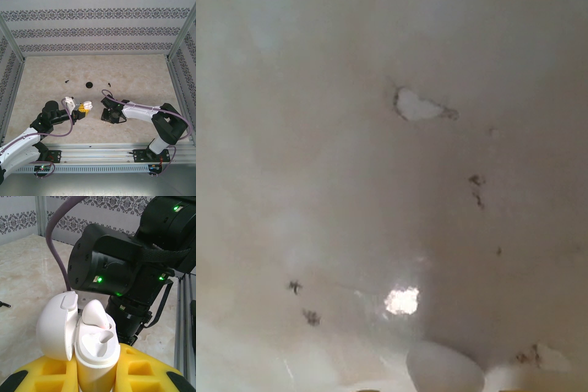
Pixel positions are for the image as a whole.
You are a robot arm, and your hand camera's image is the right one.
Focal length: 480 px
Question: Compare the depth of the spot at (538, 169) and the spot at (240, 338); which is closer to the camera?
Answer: spot at (538, 169)

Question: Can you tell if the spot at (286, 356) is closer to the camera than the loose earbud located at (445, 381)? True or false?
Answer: false

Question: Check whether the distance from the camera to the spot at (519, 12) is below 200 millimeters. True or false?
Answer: true

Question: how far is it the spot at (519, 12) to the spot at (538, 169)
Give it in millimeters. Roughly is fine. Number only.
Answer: 25

